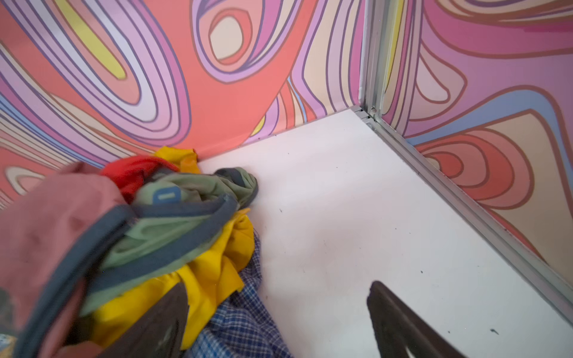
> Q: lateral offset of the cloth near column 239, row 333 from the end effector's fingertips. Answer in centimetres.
left 2.9
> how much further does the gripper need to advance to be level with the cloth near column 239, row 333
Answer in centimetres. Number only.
3.8
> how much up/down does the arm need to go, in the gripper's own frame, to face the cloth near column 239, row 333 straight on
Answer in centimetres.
down 10.4
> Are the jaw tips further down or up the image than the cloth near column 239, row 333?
up
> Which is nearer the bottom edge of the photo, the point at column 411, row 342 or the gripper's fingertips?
the point at column 411, row 342
